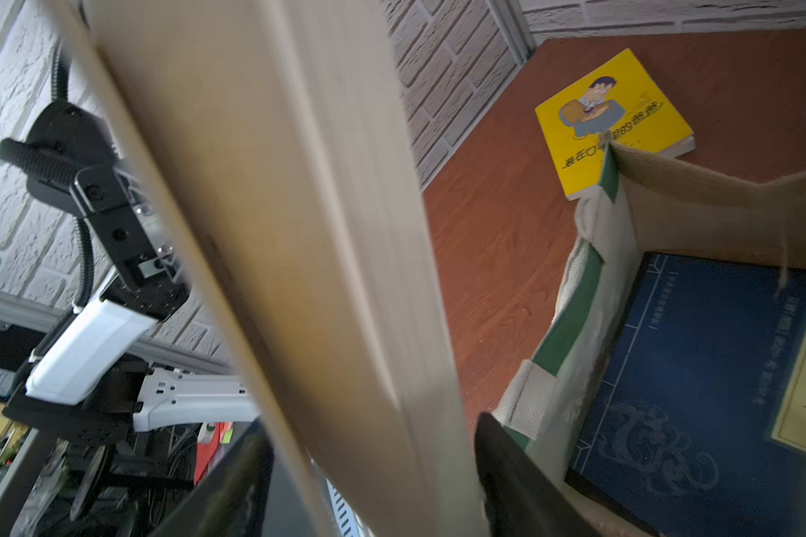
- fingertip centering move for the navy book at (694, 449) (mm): right: 206, down: 108
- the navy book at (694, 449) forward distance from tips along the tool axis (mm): 68
